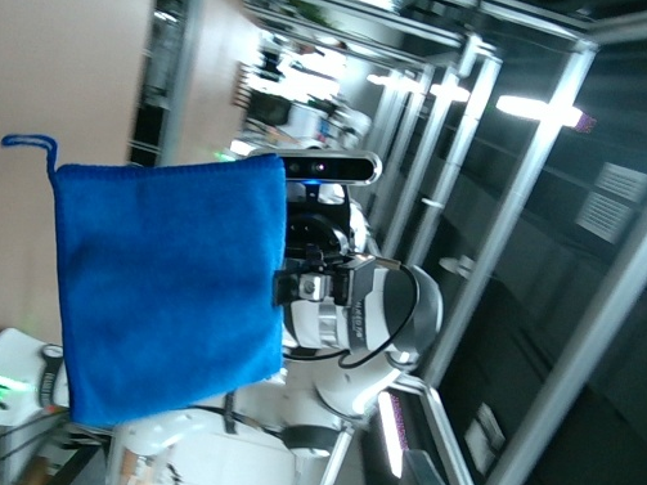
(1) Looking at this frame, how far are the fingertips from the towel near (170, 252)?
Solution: about 88 millimetres
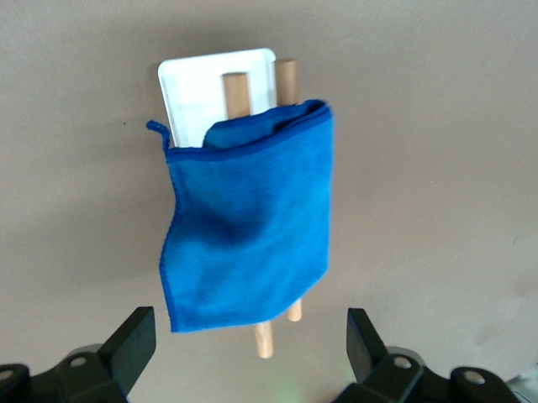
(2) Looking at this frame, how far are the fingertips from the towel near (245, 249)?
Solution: about 54 millimetres
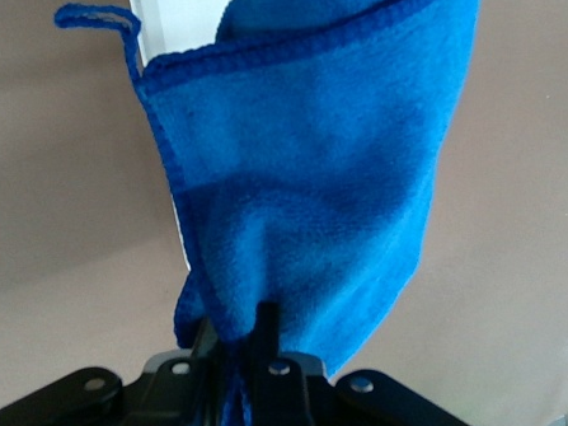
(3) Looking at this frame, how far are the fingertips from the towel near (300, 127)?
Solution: about 80 millimetres
